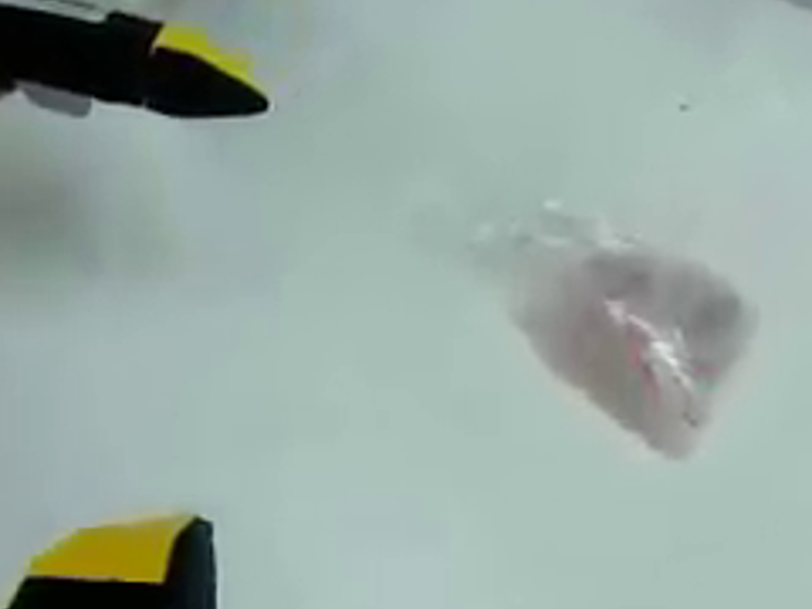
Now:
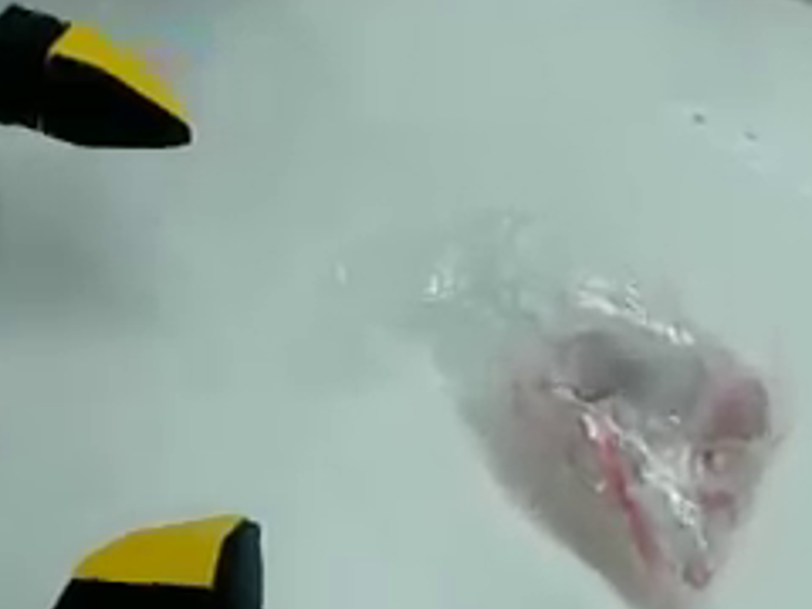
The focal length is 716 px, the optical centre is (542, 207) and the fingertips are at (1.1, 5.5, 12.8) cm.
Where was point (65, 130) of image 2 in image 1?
[166, 106]
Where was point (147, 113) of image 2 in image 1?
[237, 91]
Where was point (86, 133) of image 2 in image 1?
[184, 108]
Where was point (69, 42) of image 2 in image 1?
[168, 37]
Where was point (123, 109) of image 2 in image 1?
[216, 89]
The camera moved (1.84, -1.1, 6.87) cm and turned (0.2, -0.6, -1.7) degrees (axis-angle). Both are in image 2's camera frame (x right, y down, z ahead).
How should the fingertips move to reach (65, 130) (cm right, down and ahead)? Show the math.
Same point in image 1: (166, 106)
Lens distortion: too large to triangulate
Depth by eye ~ 17.6 cm
Right of the camera ~ -14.0 cm
Down from the camera ~ -2.3 cm
From the fingertips = (right, down, depth) - fingertips = (-14.0, -2.3, 17.6) - (1.1, 5.5, 12.8) = (-15.1, -7.8, 4.8) cm
Would the fingertips close on that exact spot? no
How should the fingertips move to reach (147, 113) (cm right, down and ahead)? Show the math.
Same point in image 1: (237, 91)
Lens distortion: too large to triangulate
Depth by eye ~ 18.4 cm
Right of the camera ~ -11.5 cm
Down from the camera ~ -2.7 cm
From the fingertips = (right, down, depth) - fingertips = (-11.5, -2.7, 18.4) - (1.1, 5.5, 12.8) = (-12.6, -8.2, 5.6) cm
Would the fingertips close on that exact spot? no
